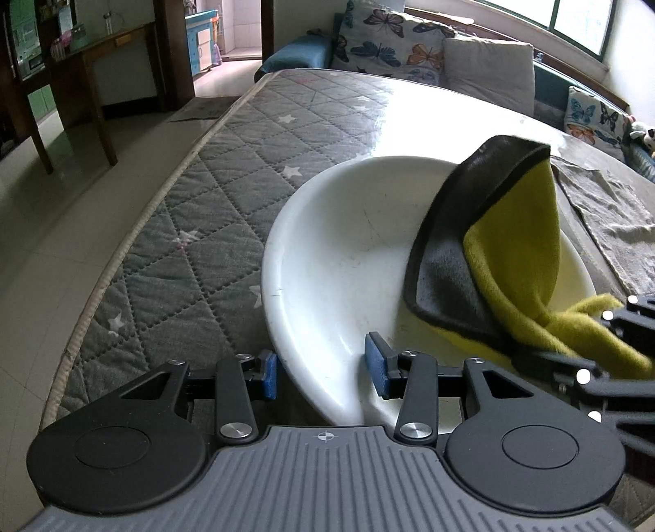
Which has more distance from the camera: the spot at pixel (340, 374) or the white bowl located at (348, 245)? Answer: The white bowl located at (348, 245)
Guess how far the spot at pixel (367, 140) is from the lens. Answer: 323 mm
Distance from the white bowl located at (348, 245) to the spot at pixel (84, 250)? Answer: 1401 mm
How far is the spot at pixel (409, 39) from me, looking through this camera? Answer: 1210 mm
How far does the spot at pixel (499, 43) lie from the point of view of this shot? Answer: 1126 mm
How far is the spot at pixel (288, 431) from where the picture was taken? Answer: 62 mm
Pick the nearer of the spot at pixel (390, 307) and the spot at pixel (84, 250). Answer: The spot at pixel (390, 307)
